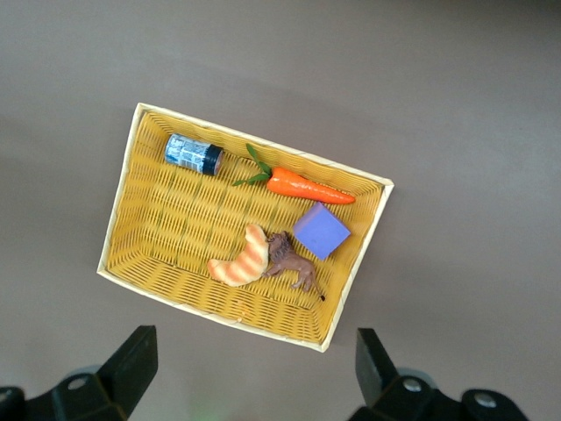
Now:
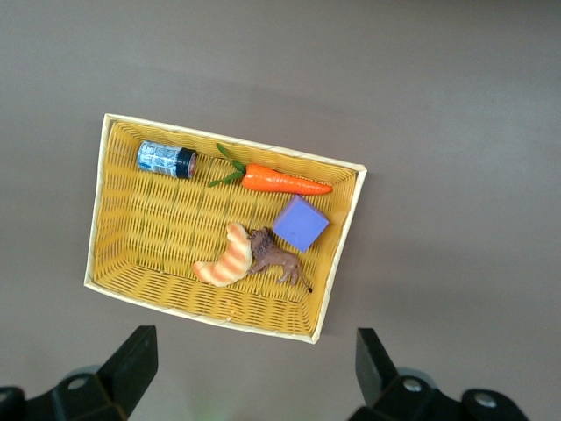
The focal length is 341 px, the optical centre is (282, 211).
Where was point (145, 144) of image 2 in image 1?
[174, 137]
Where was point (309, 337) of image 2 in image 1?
[319, 345]
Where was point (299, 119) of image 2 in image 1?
[329, 127]
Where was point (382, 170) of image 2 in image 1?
[405, 186]
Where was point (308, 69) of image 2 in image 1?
[343, 79]
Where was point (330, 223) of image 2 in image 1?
[351, 233]
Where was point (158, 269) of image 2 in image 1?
[171, 263]
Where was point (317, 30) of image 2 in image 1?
[356, 41]
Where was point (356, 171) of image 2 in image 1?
[382, 185]
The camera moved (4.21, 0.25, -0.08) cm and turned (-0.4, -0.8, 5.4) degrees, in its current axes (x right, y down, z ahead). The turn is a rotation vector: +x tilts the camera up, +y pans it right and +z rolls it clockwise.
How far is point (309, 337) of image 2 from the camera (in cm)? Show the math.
Same point in image 1: (319, 345)
Lens distortion: small
Corrected for the turn = (319, 345) rotated by (0.4, 0.8, -5.4) degrees = (336, 338)
Disparity in x = 336 - 309 = 27 px
Pixels from centre = 336 - 282 = 54 px
Depth = (focal length · move right - pixels from centre · move ahead) / disparity = (341 · 4.21 - 54 · (-0.08)) / 27 = (1435.61 - (-4.32)) / 27 = 1439.93 / 27 = 53.3 cm
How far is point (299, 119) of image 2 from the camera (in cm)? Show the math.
Same point in image 1: (329, 127)
Lens distortion: small
Corrected for the turn = (329, 127) rotated by (0.4, 0.8, -5.4) degrees = (326, 120)
Disparity in x = 326 - 299 = 27 px
Pixels from centre = 326 - 282 = 44 px
Depth = (focal length · move right - pixels from centre · move ahead) / disparity = (341 · 4.21 - 44 · (-0.08)) / 27 = (1435.61 - (-3.52)) / 27 = 1439.13 / 27 = 53.3 cm
